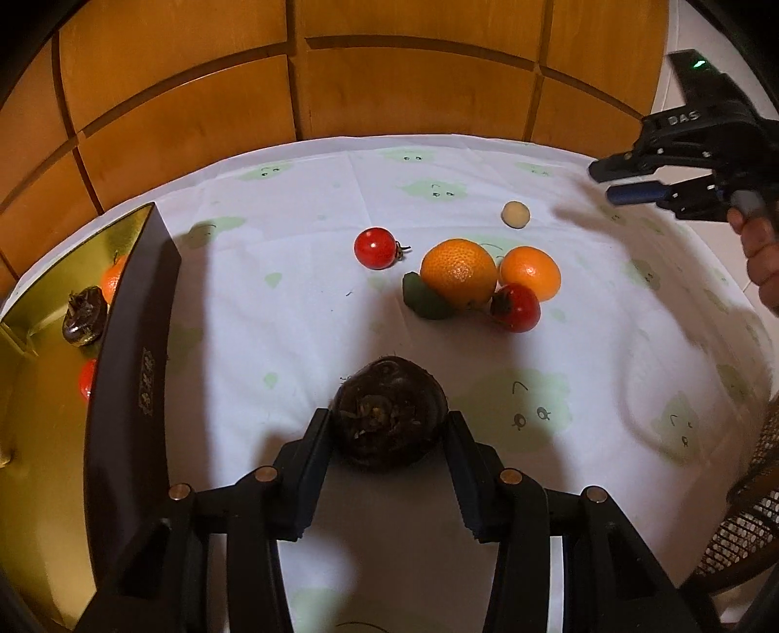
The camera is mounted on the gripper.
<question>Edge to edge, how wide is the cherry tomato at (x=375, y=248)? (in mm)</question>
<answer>28</answer>
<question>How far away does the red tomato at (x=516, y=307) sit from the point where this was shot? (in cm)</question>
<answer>14.6</answer>
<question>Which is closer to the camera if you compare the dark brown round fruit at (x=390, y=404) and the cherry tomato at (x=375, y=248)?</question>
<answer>dark brown round fruit</answer>
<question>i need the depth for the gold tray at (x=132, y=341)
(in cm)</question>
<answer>10.1</answer>
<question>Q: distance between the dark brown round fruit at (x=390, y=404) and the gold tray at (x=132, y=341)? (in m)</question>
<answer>0.121</answer>
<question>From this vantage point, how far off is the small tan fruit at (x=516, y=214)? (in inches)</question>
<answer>8.7</answer>
